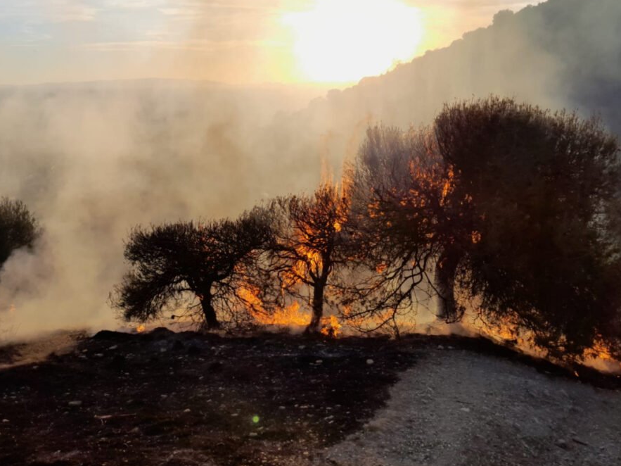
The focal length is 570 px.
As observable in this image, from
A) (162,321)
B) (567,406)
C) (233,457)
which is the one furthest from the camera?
(162,321)

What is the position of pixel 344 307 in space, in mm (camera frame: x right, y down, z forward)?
(1641, 3530, 27021)

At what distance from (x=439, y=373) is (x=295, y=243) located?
1072 centimetres

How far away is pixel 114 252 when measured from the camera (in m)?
72.5

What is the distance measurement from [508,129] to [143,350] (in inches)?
758

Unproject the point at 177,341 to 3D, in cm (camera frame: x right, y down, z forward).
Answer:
(-634, 515, 2718)

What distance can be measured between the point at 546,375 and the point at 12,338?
27273 mm

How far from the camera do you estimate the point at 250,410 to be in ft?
60.7

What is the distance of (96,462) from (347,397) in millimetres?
8040

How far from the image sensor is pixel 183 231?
30.6 meters

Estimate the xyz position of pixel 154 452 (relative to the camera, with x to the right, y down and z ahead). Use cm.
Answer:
(-426, 598, 1554)

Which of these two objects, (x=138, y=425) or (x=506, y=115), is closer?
(x=138, y=425)

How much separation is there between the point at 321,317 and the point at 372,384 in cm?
908

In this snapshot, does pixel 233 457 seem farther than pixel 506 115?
No

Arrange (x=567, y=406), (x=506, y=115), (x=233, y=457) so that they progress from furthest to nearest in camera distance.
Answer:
(x=506, y=115) > (x=567, y=406) > (x=233, y=457)

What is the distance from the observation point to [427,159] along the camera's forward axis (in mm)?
25924

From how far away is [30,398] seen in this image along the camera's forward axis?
2068cm

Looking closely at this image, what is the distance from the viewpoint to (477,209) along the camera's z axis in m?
24.2

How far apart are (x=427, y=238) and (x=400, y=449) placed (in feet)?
39.2

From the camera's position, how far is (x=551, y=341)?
2330 centimetres

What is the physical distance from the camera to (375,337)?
26.9 meters

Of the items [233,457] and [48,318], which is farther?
[48,318]

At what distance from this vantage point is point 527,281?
916 inches
